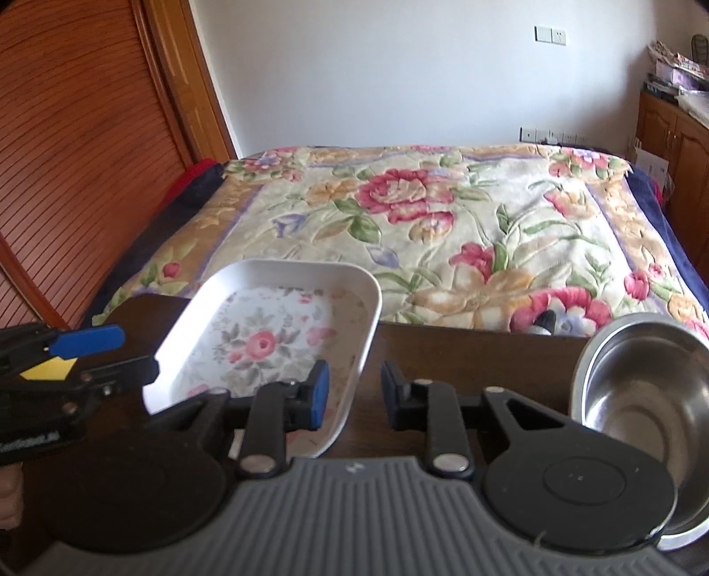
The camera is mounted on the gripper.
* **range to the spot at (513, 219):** 69.7 centimeters
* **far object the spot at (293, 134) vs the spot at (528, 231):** The spot at (293, 134)
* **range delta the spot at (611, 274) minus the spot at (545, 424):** 45.8 centimeters
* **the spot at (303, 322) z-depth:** 20.4 centimeters
